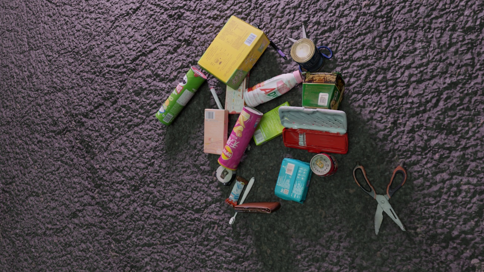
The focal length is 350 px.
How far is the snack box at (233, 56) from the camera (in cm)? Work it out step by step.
Opposite edges: (252, 26), (215, 77)
Actual span across the line of sight ~ 21.7 cm
Apparent span = sqrt((252 - 215)**2 + (77 - 26)**2) = 63 px
Distance = focal length * actual span / apparent span = 350 * 21.7 / 63 = 120.6 cm
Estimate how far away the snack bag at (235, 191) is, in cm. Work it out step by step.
Opposite edges: (243, 178), (229, 205)
Actual span across the line of sight ~ 10.3 cm
Apparent span = sqrt((243 - 229)**2 + (205 - 178)**2) = 30 px
Distance = focal length * actual span / apparent span = 350 * 10.3 / 30 = 120.2 cm
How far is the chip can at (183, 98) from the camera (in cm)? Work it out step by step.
Opposite edges: (200, 70), (160, 121)
Actual span across the line of sight ~ 24.1 cm
Apparent span = sqrt((200 - 160)**2 + (121 - 70)**2) = 65 px
Distance = focal length * actual span / apparent span = 350 * 24.1 / 65 = 129.8 cm
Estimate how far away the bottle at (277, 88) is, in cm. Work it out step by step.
Opposite edges: (244, 100), (302, 75)
Actual span across the line of sight ~ 20.6 cm
Apparent span = sqrt((302 - 244)**2 + (100 - 75)**2) = 63 px
Distance = focal length * actual span / apparent span = 350 * 20.6 / 63 = 114.4 cm
